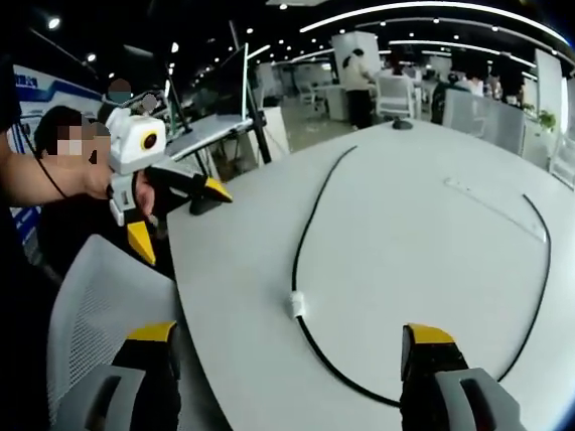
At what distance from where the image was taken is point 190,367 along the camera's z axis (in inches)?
7.81

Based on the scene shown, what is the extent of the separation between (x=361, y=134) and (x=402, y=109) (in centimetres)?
216.2

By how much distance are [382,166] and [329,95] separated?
366.1cm

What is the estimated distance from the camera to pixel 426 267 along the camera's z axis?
24.6 cm

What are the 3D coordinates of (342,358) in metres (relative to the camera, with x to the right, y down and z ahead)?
(0.059, 0.149, 0.181)

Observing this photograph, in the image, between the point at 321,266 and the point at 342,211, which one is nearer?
the point at 321,266

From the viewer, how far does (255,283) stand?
290 millimetres

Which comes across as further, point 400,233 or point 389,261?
point 400,233

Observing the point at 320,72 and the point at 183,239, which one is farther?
the point at 320,72

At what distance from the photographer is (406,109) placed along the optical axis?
217.5 centimetres

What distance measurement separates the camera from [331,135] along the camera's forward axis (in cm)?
304.2

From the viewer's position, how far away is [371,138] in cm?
69.6

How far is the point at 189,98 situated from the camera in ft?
12.541

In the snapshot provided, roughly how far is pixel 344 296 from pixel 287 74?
5.487m

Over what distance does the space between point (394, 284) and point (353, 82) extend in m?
3.362

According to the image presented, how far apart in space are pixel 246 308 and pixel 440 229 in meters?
0.332

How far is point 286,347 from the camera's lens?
20.5cm

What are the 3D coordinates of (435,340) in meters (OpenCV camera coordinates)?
(0.069, 0.057, 0.068)

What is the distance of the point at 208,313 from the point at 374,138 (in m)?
0.736

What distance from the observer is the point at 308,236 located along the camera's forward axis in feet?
1.148

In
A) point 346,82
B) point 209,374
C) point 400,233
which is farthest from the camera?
point 346,82

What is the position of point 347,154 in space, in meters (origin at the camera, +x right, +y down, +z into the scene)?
(0.181, -0.183, 0.603)

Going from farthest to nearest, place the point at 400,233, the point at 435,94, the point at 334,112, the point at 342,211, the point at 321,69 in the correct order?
1. the point at 321,69
2. the point at 334,112
3. the point at 435,94
4. the point at 342,211
5. the point at 400,233
